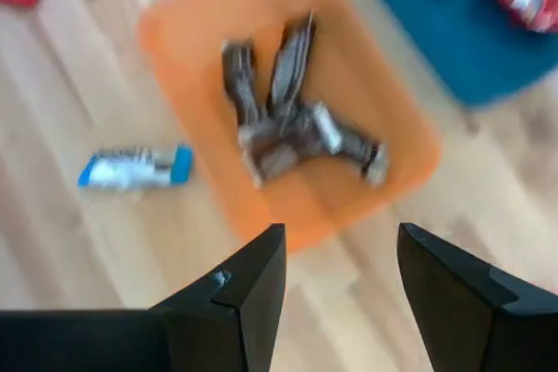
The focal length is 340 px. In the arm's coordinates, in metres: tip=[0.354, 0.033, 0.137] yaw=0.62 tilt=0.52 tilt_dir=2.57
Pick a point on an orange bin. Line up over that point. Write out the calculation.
Orange bin: at (318, 197)
Where the gripper would land: (373, 231)
Offset right in the picture ≈ -0.041 m
Offset up in the picture ≈ 0.025 m
Picture right, in the arm's axes = (cos(yaw), sin(yaw)) = (cos(0.62), sin(0.62)) = (0.814, 0.581)
Picture up, in the arm's axes = (-sin(yaw), cos(yaw)) = (-0.581, 0.814)
Move = offset right × picture right + offset up × picture up = -0.041 × (0.814, 0.581) + 0.025 × (-0.581, 0.814) = (-0.048, -0.003) m
New position = tip + move = (0.354, 0.033) + (-0.048, -0.003) = (0.306, 0.030) m
Distance to move = √((-0.048)² + (-0.003)²) = 0.048 m
Already lined up (within 0.02 m)? 0.048 ≥ 0.02, so no
